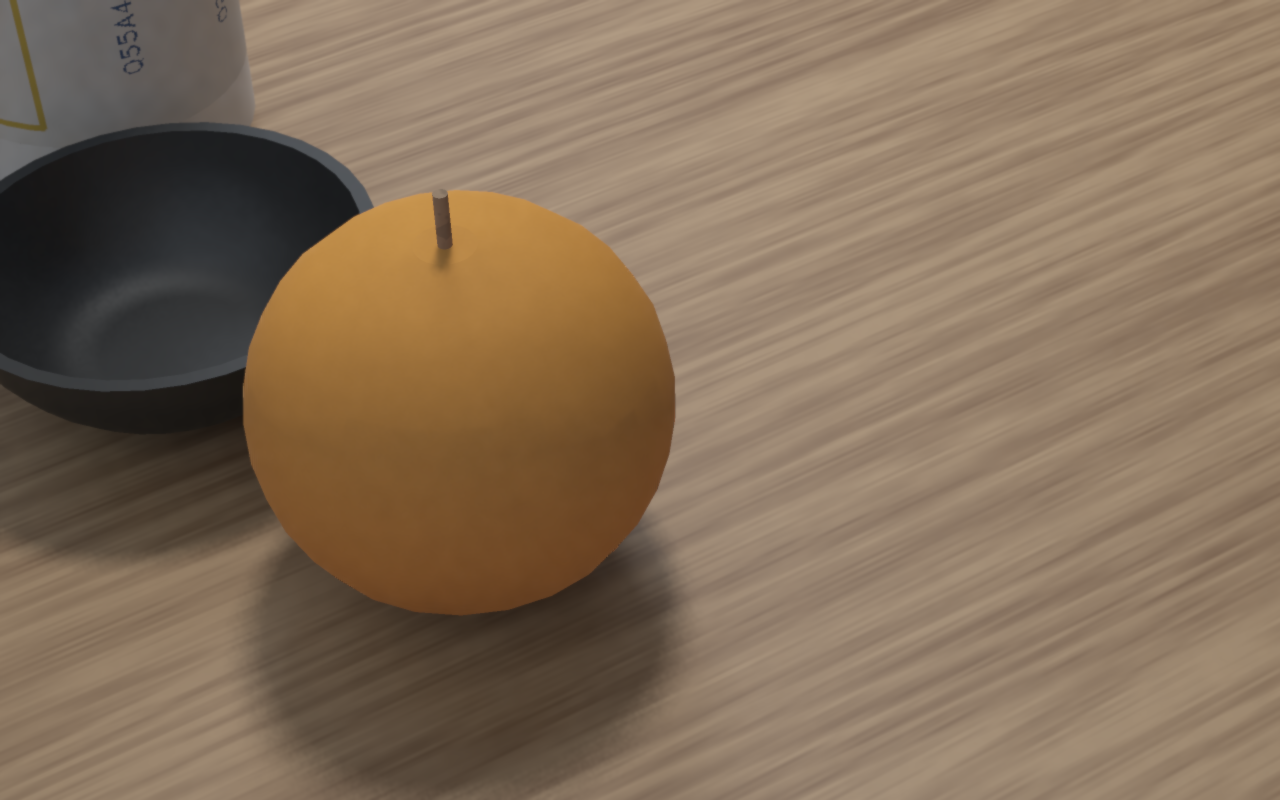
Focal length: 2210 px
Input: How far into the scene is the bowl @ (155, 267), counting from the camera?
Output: The image puts the bowl @ (155, 267) at a depth of 456 mm.
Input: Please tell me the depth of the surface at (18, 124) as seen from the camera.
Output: The camera sees the surface at (18, 124) at a depth of 471 mm.
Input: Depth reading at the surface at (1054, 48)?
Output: The camera sees the surface at (1054, 48) at a depth of 521 mm.
